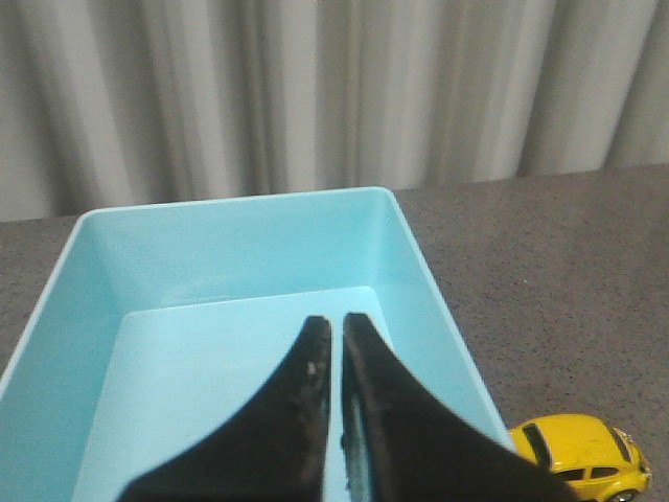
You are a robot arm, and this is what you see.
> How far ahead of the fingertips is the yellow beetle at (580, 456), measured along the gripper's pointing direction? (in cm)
13.6 centimeters
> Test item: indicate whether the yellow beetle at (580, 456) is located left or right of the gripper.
Right
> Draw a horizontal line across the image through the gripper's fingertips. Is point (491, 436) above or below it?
Below
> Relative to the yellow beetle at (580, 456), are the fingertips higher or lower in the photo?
Higher
